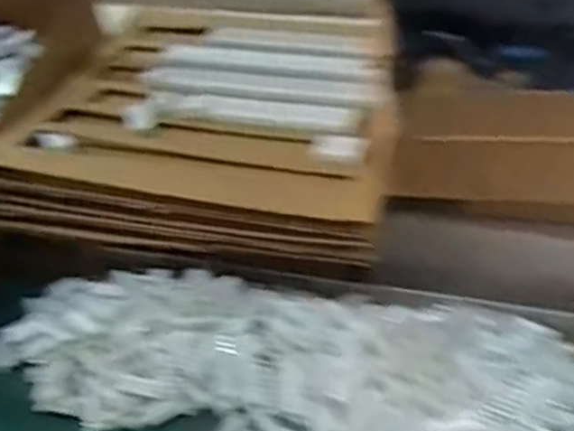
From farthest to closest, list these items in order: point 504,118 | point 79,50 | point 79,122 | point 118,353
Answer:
point 79,50
point 79,122
point 118,353
point 504,118

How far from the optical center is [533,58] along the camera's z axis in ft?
1.820

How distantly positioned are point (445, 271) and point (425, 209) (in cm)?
6.1

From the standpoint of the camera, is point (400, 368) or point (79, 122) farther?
point (79, 122)

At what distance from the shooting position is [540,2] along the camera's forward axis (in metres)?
0.579

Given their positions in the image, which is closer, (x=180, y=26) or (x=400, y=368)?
(x=400, y=368)

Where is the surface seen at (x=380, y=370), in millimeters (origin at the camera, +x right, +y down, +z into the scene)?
(55, 91, 424)

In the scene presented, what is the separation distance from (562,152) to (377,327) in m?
0.149

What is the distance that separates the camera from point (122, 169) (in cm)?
53.9

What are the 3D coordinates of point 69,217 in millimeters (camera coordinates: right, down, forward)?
(-153, 1, 503)

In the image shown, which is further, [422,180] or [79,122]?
[79,122]

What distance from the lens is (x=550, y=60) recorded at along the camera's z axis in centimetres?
55.1

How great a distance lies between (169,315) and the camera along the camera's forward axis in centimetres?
45.9

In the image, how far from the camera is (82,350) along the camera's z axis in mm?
454

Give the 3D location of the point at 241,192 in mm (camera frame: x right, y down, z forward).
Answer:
(-34, -17, 545)

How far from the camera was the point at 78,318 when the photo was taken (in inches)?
18.17

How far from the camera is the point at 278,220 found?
0.438 m

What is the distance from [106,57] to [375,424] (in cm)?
40.4

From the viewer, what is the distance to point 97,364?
45.1cm

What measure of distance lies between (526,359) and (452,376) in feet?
0.183

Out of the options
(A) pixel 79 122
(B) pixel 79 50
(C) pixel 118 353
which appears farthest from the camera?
(B) pixel 79 50

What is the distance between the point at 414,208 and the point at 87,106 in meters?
0.280

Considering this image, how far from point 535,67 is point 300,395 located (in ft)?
0.988
